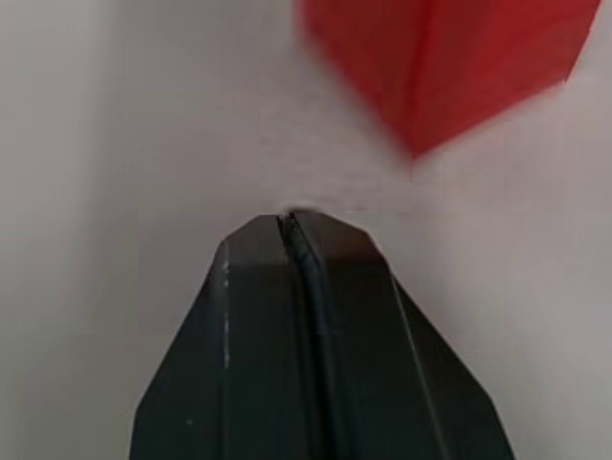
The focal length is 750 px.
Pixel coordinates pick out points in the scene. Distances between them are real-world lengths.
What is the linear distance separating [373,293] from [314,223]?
13 millimetres

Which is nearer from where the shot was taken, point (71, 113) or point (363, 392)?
point (363, 392)

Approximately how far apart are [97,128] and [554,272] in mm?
69

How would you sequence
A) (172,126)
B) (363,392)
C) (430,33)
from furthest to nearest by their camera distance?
(172,126) → (430,33) → (363,392)

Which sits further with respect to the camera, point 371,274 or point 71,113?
point 71,113

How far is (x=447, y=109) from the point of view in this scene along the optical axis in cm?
10.4

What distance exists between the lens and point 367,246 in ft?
0.253

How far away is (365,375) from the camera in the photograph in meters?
0.063

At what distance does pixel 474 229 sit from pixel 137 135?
51 millimetres

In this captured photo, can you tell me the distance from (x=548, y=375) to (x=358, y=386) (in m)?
0.041

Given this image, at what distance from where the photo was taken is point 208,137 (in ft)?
0.368

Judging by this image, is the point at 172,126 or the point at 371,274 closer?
the point at 371,274

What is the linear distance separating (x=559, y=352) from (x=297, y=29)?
2.48 inches

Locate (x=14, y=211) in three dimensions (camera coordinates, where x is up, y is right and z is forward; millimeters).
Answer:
(3, -42, 105)

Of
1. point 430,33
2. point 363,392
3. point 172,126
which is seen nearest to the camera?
point 363,392

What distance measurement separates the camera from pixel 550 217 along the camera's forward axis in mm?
105

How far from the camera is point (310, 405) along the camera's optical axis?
0.203 feet

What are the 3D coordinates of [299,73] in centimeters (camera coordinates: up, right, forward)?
(2.5, -0.1, 11.8)

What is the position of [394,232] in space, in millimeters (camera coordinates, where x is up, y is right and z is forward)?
(0, 12, 105)

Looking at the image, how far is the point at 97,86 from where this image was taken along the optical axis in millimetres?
116

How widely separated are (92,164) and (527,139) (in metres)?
0.064

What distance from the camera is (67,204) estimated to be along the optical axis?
0.348 feet

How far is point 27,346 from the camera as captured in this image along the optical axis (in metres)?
0.096
